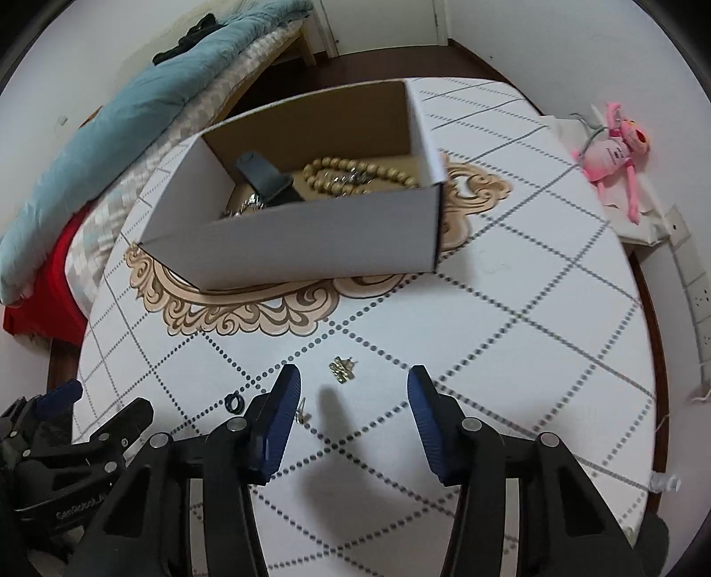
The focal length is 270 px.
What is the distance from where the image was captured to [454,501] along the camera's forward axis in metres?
0.104

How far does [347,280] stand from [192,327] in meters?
0.120

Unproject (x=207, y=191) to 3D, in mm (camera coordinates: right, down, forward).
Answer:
(-120, -91, 189)

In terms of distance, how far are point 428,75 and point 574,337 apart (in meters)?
1.574

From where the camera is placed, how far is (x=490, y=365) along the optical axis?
5.03 inches

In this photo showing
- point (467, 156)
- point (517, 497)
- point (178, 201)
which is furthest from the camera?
point (467, 156)

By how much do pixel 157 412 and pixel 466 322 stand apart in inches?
8.79

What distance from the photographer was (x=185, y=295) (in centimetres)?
19.1

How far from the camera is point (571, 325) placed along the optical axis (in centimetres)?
12.3

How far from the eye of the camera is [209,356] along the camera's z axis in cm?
16.5

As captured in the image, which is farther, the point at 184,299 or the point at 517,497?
the point at 184,299

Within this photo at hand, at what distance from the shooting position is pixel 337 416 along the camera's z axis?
0.135m

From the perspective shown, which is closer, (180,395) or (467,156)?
(180,395)

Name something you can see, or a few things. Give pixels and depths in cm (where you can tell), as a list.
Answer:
- pink plush toy (618,147)
- black strap (267,182): 14.7 cm
- small metal earring (342,369): 14.4 cm
- white cardboard box (311,240): 12.9 cm
- patterned table (511,311): 13.6 cm

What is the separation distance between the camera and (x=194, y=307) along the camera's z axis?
184 mm

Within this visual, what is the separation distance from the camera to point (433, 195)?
99 mm

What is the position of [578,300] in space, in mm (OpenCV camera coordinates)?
(138, -1, 126)

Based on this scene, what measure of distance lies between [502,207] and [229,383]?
0.216m
